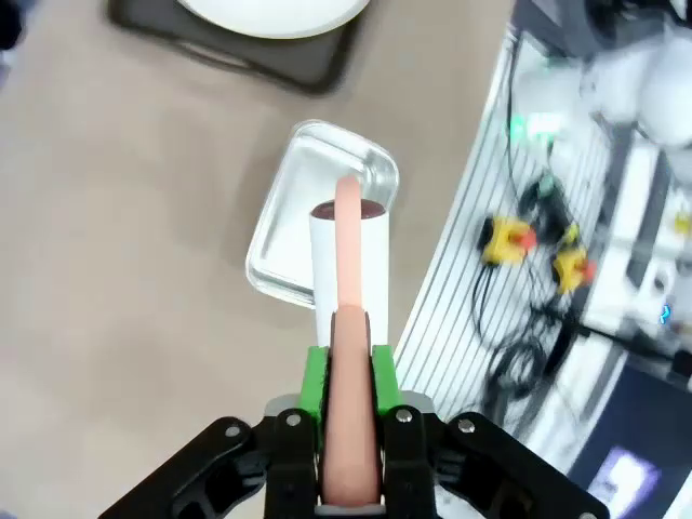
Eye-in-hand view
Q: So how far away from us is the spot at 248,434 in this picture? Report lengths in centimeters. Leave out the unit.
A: 9.8
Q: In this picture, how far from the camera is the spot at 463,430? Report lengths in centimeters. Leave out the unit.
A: 9.8
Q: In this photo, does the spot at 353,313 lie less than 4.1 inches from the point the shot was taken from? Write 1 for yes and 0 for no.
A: 0
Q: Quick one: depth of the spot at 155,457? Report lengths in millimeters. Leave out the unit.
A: 433
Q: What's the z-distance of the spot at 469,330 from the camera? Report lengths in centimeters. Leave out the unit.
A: 75.9
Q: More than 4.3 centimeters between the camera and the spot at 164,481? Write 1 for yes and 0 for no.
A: 1
